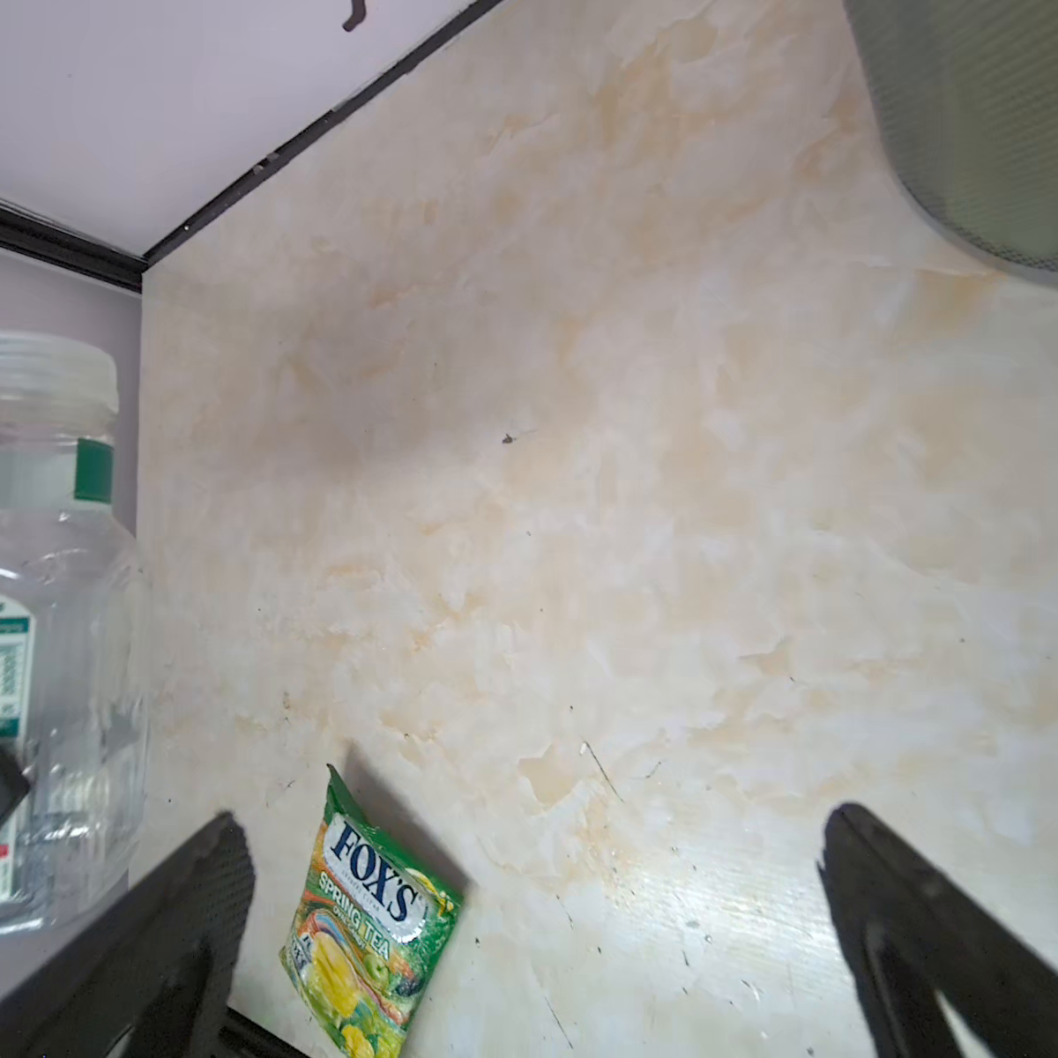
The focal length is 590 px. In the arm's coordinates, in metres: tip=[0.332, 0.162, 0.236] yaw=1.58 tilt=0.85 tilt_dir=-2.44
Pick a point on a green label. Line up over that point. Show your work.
Green label: pixel (92, 490)
Where the gripper would land: (809, 681)
Error right in the image ≈ -0.164 m
Error up in the image ≈ 0.068 m
Image right, in the arm's axes = (cos(yaw), sin(yaw)) = (cos(1.58), sin(1.58)) = (-0.009, 1.000)
Image up, in the arm's axes = (-sin(yaw), cos(yaw)) = (-1.000, -0.009)
Move = error right · image right + error up · image up = -0.164 · (-0.009, 1.000) + 0.068 · (-1.000, -0.009) = (-0.067, -0.165) m
Goal = tip + move = (0.332, 0.162) + (-0.067, -0.165) = (0.265, -0.003) m
Length of the move = √((-0.067)² + (-0.165)²) = 0.178 m
Lined up before moving (within 0.02 m)? 0.178 ≥ 0.02, so no
